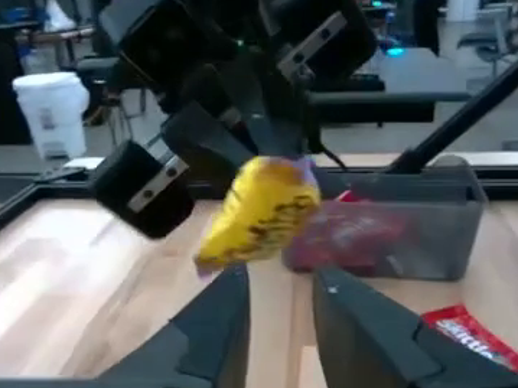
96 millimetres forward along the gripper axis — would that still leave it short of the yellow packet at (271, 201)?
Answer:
No.
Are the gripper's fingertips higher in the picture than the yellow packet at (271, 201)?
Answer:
No.
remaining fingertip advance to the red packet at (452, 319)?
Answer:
About 22.3 centimetres.
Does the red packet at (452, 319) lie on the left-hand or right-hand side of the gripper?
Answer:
Right.
